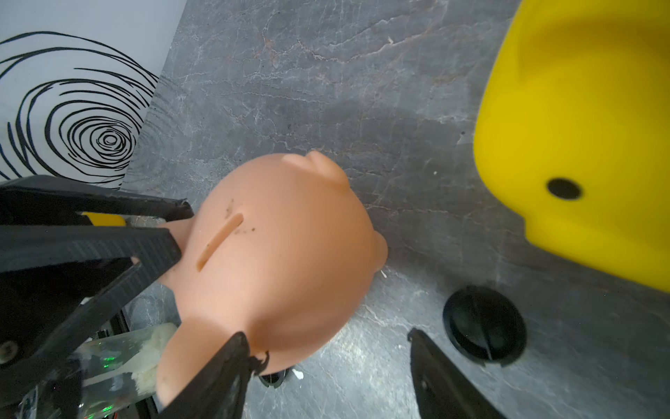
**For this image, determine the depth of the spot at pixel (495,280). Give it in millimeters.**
About 129 millimeters

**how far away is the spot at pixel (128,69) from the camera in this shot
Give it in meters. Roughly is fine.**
About 0.43 meters

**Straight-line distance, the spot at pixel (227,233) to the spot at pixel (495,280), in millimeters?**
About 141 millimeters

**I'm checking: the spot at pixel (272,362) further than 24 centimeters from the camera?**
Nope

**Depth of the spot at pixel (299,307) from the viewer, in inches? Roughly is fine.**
About 4 inches

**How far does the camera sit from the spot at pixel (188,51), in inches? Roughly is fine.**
About 14 inches

